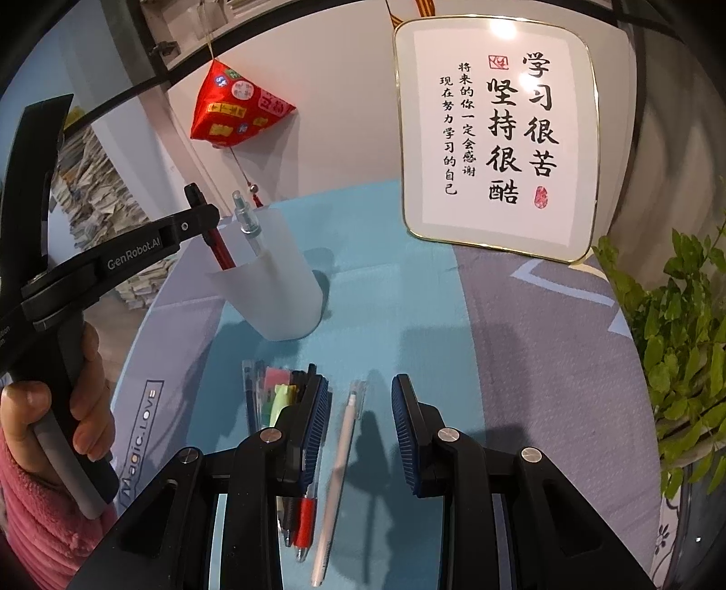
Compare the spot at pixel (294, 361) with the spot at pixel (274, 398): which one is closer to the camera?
spot at pixel (274, 398)

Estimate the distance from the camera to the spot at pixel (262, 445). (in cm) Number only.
6.9

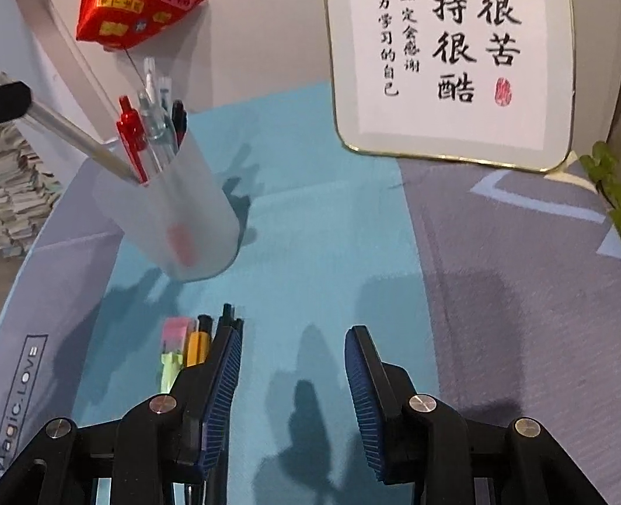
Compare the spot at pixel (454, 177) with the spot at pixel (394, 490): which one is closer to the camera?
spot at pixel (394, 490)

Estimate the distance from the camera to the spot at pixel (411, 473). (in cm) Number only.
6.6

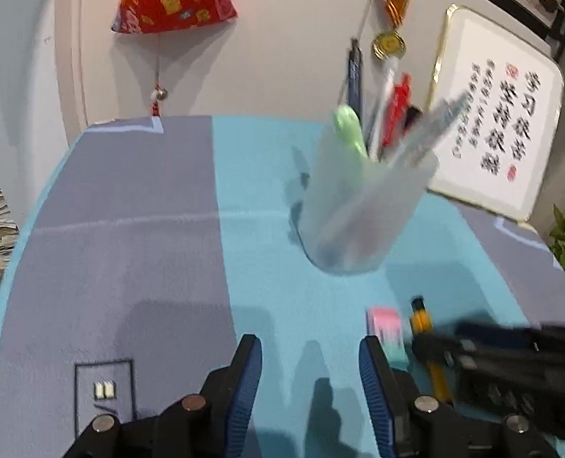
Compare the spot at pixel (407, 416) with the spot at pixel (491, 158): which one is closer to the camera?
spot at pixel (407, 416)

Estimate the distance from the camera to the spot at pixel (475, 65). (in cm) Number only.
27.3

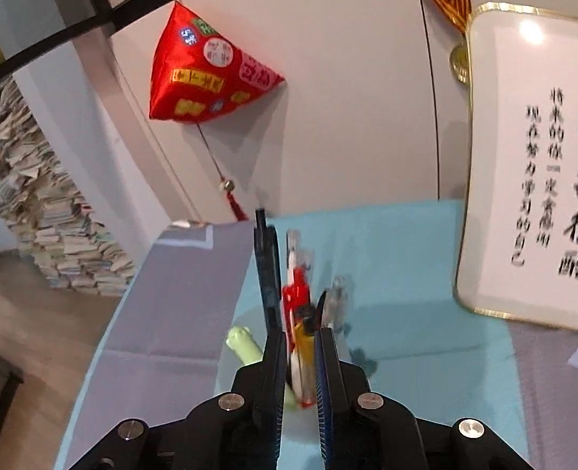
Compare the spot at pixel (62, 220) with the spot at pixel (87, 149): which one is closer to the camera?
spot at pixel (87, 149)

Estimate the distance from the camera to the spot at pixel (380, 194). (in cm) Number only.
60.0

